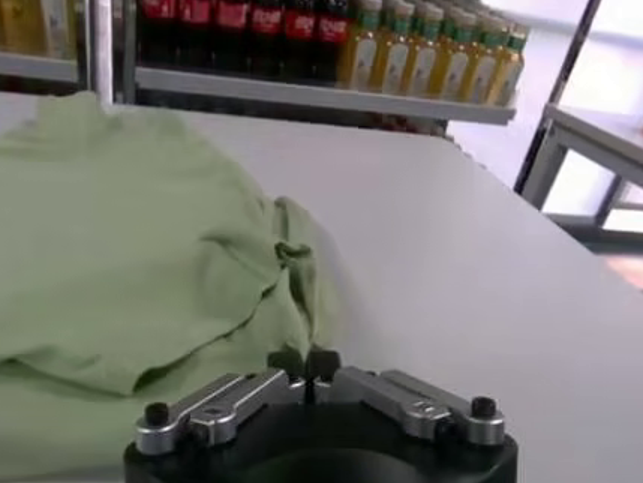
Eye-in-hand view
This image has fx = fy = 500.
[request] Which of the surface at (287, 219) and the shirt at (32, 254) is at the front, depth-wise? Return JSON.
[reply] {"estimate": "shirt at (32, 254)"}
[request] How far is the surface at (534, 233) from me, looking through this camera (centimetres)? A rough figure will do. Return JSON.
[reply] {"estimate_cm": 47}
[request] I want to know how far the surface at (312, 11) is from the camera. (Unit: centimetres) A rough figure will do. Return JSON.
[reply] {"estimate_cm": 103}
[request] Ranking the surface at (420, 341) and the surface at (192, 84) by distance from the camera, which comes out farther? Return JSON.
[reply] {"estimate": "surface at (192, 84)"}
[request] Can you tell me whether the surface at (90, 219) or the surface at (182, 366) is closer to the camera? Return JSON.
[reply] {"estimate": "surface at (182, 366)"}
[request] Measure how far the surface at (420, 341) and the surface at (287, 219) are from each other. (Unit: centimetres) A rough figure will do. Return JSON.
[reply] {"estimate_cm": 13}
